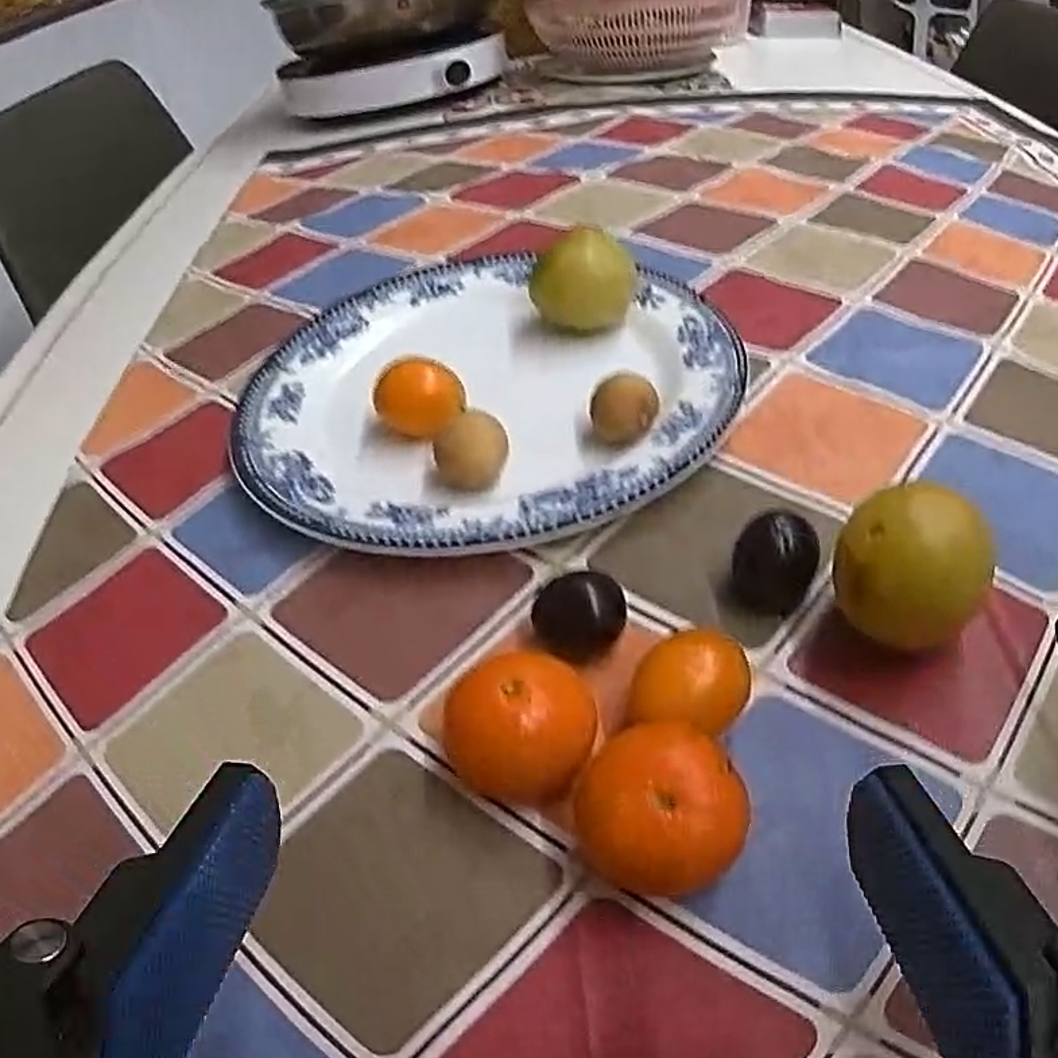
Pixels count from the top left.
Prompt: Which has less clearance from the photo's bottom edge, the orange at column 658, row 807 or the green fruit at column 913, row 553?
[A] the orange
[B] the green fruit
Response: [A]

Prompt: Would a block dropped immediately to the image-right of the orange at column 658, row 807 crowd the space between the orange at column 658, row 807 and the green fruit at column 913, row 553?
[A] yes
[B] no
Response: [A]

Prompt: Rotate the picture 270 degrees clockwise. Does the orange at column 658, row 807 end up above or below the green fruit at column 913, row 553?
[A] above
[B] below
Response: [B]

